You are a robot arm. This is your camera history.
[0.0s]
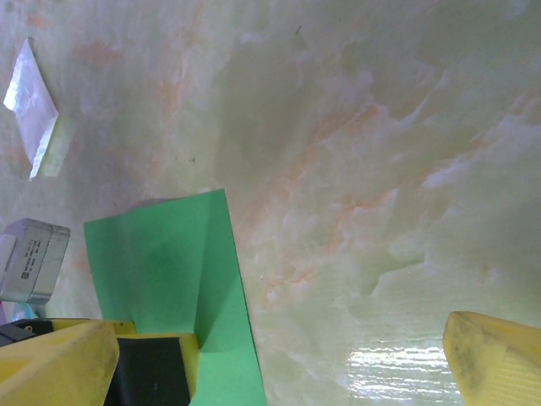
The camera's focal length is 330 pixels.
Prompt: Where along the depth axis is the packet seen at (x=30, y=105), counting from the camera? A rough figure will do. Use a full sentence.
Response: The estimated depth of the packet seen at (x=30, y=105) from the camera is 0.34 m.

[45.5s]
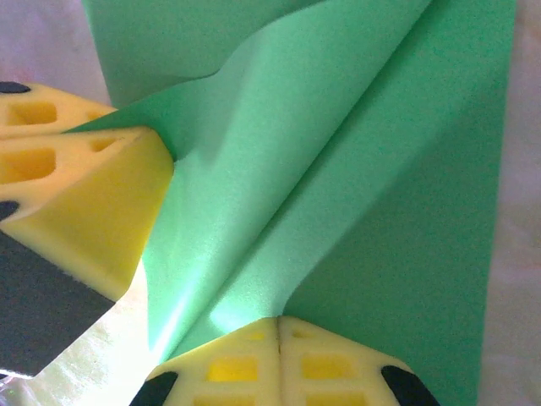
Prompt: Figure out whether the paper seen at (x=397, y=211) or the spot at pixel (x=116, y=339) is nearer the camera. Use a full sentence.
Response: In the comparison between the spot at pixel (x=116, y=339) and the paper seen at (x=397, y=211), the closer to the camera is the paper seen at (x=397, y=211).

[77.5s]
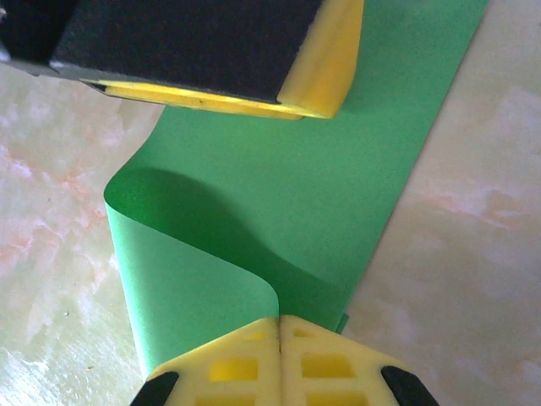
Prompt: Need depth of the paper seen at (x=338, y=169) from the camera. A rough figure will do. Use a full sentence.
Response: The paper seen at (x=338, y=169) has a depth from the camera of 0.11 m.

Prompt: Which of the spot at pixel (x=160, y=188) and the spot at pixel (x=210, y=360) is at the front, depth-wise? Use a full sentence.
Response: Of the spot at pixel (x=160, y=188) and the spot at pixel (x=210, y=360), nearest the camera position is the spot at pixel (x=210, y=360).

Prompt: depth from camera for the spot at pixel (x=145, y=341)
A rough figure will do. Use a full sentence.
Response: The depth at the spot at pixel (x=145, y=341) is 0.11 m.

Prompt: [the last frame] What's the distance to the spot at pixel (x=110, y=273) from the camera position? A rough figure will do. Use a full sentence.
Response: Relative to the camera, the spot at pixel (x=110, y=273) sits at a depth of 0.14 m.

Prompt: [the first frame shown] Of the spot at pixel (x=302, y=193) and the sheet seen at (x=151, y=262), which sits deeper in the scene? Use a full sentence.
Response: Between the spot at pixel (x=302, y=193) and the sheet seen at (x=151, y=262), the more distant from the lens is the sheet seen at (x=151, y=262).

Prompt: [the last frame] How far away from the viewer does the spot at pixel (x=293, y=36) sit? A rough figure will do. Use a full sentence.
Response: The range from the camera to the spot at pixel (x=293, y=36) is 0.06 m.

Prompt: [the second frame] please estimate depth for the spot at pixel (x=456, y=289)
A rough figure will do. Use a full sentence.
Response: Along the camera's viewing axis, the spot at pixel (x=456, y=289) is 0.07 m out.

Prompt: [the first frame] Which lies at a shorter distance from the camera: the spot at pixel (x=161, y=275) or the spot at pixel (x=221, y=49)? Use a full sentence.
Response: Between the spot at pixel (x=161, y=275) and the spot at pixel (x=221, y=49), the one that comes first in depth is the spot at pixel (x=221, y=49).

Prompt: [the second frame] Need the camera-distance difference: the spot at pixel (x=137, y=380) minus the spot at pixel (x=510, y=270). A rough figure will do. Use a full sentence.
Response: From the viewpoint, the spot at pixel (x=137, y=380) is farther than the spot at pixel (x=510, y=270) by approximately 0.09 m.

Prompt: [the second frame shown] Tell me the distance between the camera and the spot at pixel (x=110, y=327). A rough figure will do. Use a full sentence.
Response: The depth at the spot at pixel (x=110, y=327) is 0.15 m.

